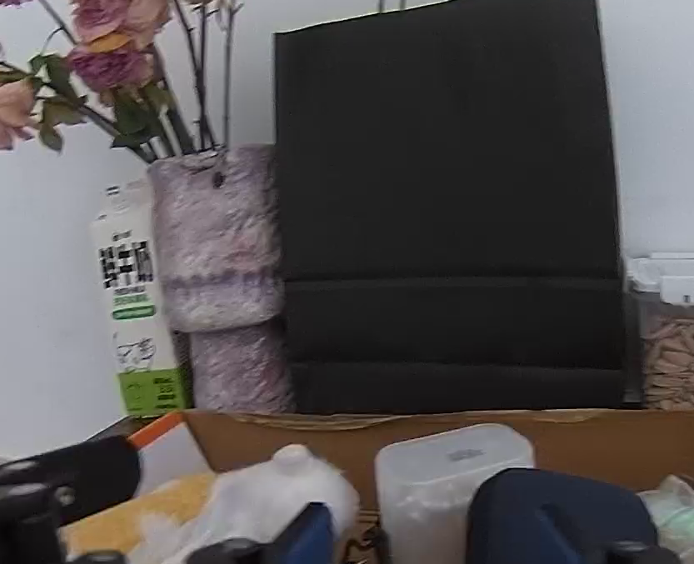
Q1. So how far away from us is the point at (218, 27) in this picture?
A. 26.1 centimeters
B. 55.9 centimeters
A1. B. 55.9 centimeters

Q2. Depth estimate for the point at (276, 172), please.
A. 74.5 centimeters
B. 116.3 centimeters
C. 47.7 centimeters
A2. C. 47.7 centimeters

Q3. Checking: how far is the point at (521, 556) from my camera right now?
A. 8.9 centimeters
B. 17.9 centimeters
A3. B. 17.9 centimeters

